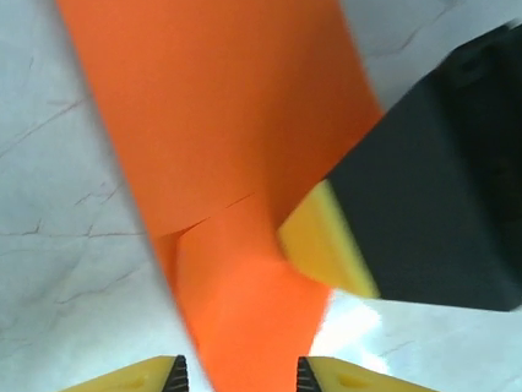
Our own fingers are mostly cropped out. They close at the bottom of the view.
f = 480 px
Is the orange sheet near (x=200, y=7) higher or lower than the gripper's aim point in the wrist camera, and by what distance?

up: 2.3 inches

Lateral shift needed to align the end effector with the orange sheet near (x=200, y=7)?

left: 0.5 inches

Still short of the orange sheet near (x=200, y=7) after the jaws advance 2 inches straight ahead?

yes

